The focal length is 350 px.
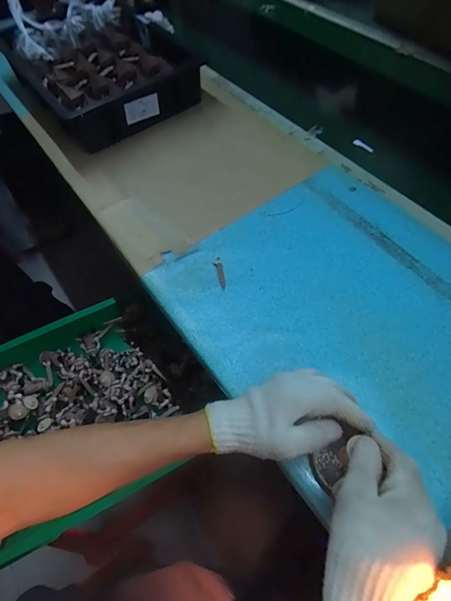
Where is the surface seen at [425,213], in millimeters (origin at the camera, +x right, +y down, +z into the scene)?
(330, -144, 582)

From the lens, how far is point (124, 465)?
0.347 m

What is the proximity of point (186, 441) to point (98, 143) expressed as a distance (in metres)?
0.625

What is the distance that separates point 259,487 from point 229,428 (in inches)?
29.67

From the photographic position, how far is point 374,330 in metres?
0.476

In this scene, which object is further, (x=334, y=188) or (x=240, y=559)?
(x=240, y=559)

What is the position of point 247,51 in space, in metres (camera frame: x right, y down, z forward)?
(0.076, -0.851, 1.205)

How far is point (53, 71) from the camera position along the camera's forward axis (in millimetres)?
790

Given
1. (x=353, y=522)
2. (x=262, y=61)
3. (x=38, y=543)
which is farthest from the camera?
(x=262, y=61)

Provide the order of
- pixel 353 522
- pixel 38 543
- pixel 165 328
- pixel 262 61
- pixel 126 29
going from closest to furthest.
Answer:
pixel 353 522
pixel 38 543
pixel 165 328
pixel 126 29
pixel 262 61

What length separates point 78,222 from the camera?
147.9 cm

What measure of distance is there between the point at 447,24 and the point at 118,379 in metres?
1.082

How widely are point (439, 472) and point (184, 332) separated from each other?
34.0 centimetres

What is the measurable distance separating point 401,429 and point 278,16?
48.91 inches

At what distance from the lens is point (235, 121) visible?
727 millimetres

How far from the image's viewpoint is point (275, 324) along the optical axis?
49.0cm

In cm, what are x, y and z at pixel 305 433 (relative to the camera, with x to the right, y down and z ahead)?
(8.0, 13.4, 35.3)

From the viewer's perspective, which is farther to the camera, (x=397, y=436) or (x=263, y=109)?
(x=263, y=109)

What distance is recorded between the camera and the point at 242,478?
1015 millimetres

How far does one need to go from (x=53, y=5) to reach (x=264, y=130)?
0.817 meters

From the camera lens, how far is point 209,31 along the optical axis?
1113 mm

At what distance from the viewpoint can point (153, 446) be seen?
0.357m

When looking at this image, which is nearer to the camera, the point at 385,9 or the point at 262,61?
the point at 385,9
